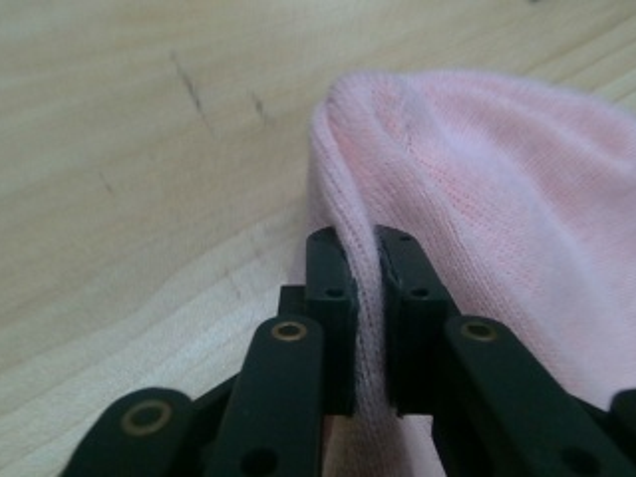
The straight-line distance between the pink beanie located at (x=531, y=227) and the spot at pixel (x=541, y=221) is 8 mm.
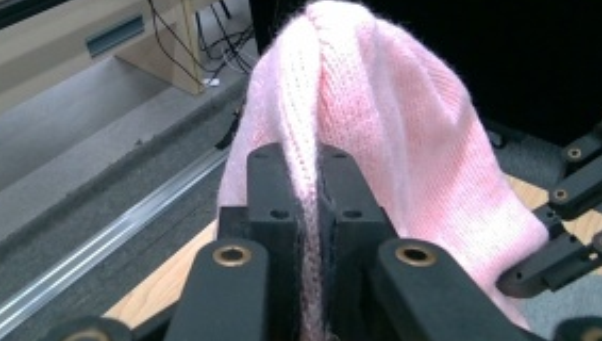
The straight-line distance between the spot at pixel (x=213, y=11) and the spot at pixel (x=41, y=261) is 1460 mm.
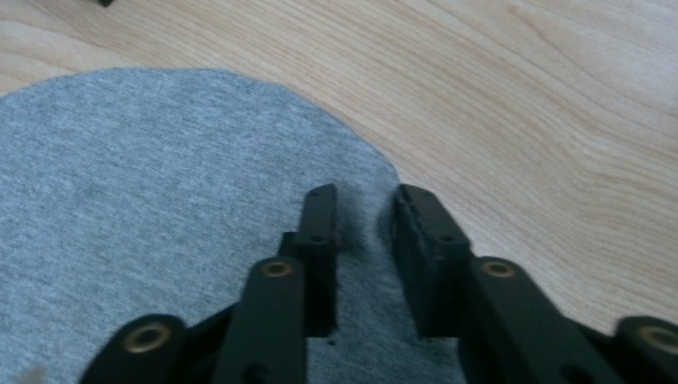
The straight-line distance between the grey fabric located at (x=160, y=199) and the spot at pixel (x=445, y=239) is 95 mm.
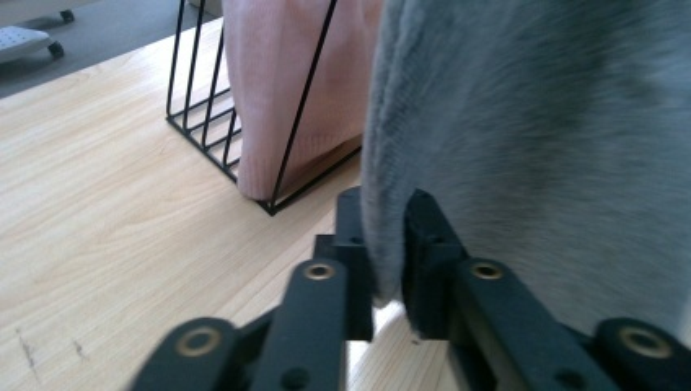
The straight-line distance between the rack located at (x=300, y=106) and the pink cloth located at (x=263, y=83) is 29 mm.
